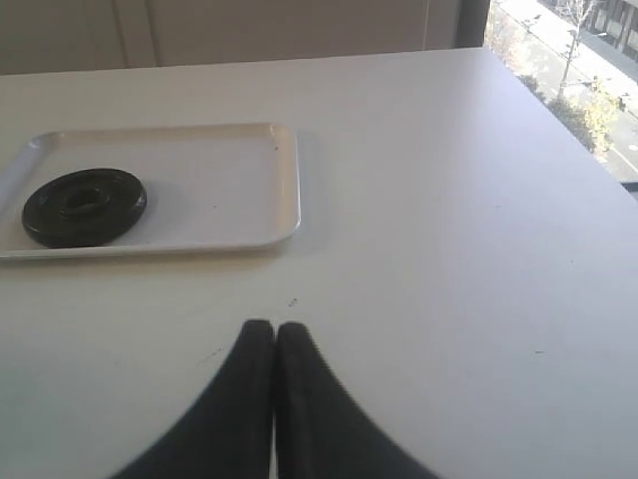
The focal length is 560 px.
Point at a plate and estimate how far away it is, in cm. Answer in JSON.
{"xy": [85, 206], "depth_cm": 42.4}
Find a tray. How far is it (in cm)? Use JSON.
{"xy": [243, 178], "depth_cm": 47.6}
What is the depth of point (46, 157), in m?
0.532
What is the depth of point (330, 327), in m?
0.329
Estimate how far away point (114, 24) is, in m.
0.792
